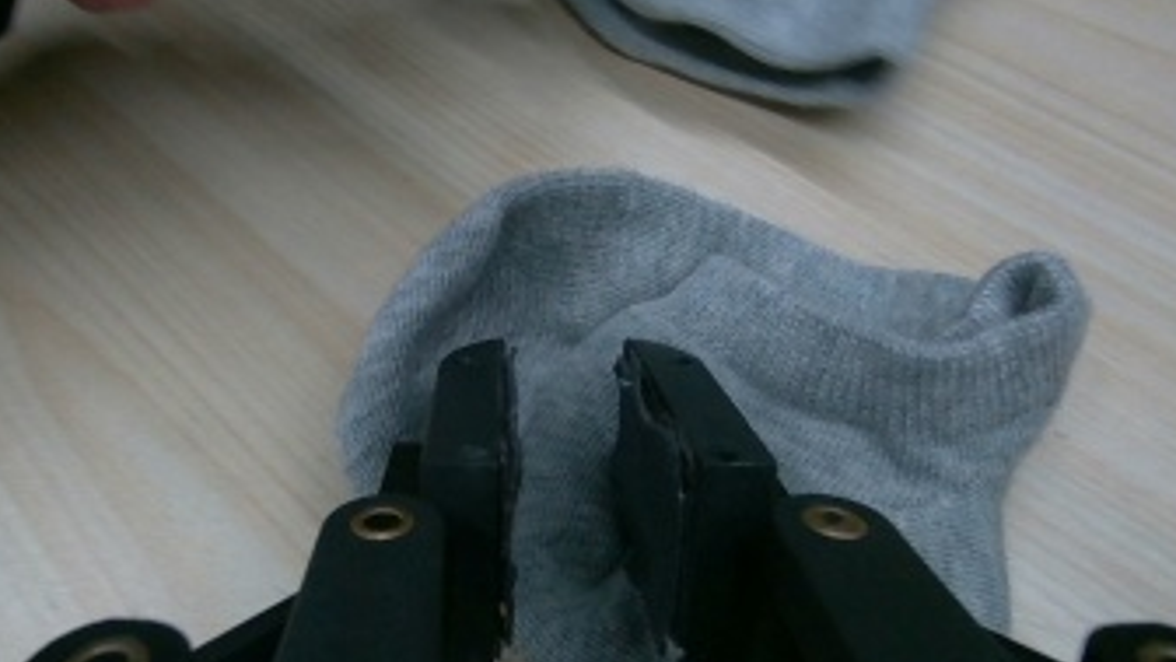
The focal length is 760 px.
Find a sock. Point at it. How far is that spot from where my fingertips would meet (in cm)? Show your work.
Where the fingertips would meet: at (559, 397), depth ≈ 11.2 cm
Sock: at (782, 15), depth ≈ 13.9 cm
Ahead = object depth − fingertip depth = 13.9 − 11.2 = 2.7 cm
Right of the fingertips ≈ 4.3 cm
Down from the fingertips ≈ -6.8 cm
Total distance = √(ahead² + right² + down²) = √(2.7² + 4.3² + (-6.8)²) = 8.5 cm
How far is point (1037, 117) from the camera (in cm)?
14.3
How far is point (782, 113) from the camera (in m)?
0.15
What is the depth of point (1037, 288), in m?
0.11
